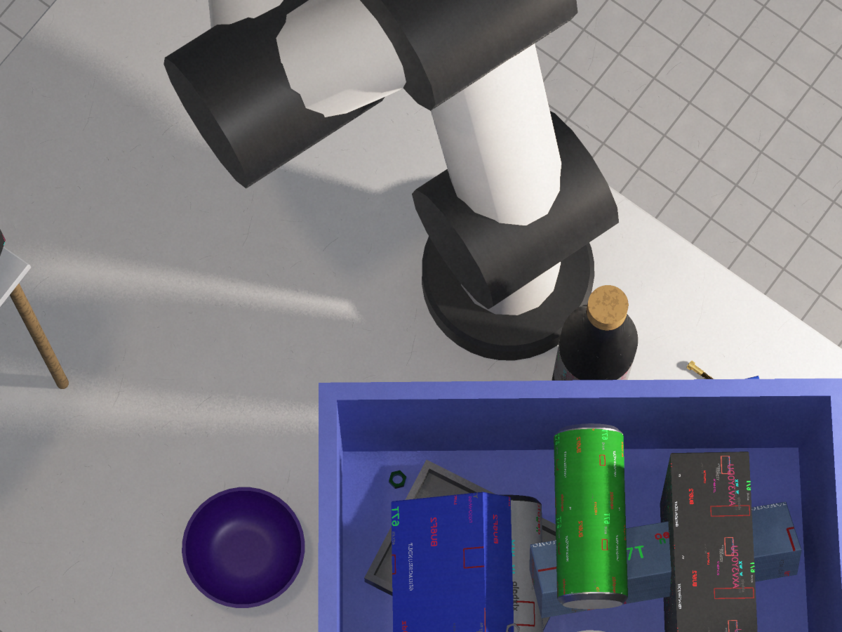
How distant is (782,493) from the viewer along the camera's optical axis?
6.746ft

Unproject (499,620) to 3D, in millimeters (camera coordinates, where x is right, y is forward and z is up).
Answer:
(59, 1911, -230)

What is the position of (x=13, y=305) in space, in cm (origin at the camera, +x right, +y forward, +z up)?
(-33.9, 210.3, 0.8)

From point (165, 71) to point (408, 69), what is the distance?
50.6 cm

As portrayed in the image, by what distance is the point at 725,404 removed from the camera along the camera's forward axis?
193.0cm

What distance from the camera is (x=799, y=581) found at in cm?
203.5

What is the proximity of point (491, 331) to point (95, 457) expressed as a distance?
1.114 feet

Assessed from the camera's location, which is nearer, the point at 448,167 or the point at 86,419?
the point at 448,167

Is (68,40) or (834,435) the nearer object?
(834,435)

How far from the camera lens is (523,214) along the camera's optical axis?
187.0 cm

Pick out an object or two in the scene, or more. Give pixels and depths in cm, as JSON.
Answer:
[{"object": "bolt", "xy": [698, 370], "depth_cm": 208.2}, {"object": "bottle", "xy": [598, 339], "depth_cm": 190.0}]

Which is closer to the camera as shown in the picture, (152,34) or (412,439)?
(412,439)

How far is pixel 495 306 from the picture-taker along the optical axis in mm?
2045

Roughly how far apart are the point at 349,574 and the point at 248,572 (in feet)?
0.267

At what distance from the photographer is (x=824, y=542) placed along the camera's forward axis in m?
1.940

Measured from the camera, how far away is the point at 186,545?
6.620 feet

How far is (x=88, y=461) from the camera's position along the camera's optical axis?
2.065 m

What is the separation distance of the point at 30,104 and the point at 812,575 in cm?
76.5
